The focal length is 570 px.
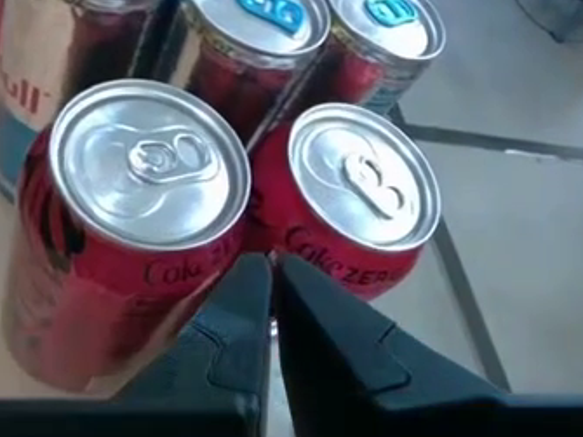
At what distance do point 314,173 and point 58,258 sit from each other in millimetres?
75

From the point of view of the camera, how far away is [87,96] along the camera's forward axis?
14.5 centimetres

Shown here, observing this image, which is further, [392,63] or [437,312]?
[437,312]

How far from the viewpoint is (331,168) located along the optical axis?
173 mm

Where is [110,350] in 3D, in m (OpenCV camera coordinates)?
(-0.057, 0.041, 0.174)

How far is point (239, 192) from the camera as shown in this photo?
152 mm

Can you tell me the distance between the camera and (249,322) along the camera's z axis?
0.076 meters

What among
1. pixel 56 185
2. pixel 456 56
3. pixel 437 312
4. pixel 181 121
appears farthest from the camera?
pixel 456 56

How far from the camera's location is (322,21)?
0.622 feet

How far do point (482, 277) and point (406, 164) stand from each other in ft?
5.827

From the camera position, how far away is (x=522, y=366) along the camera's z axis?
174.6cm

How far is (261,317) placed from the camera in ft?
0.257

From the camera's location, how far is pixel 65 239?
133mm

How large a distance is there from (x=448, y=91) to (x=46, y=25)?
2.305 metres

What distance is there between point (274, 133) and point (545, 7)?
11.249ft

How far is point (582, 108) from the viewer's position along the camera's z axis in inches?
108.01

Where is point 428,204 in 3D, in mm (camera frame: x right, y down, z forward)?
(43, -5, 185)

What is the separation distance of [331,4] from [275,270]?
129 mm

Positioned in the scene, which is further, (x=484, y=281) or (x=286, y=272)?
(x=484, y=281)

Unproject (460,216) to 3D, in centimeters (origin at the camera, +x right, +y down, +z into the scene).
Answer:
(55.6, -1.0, 196.5)

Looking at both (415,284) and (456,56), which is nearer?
(415,284)

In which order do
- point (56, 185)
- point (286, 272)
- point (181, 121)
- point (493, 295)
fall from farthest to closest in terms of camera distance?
point (493, 295), point (181, 121), point (56, 185), point (286, 272)

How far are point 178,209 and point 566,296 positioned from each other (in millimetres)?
2097
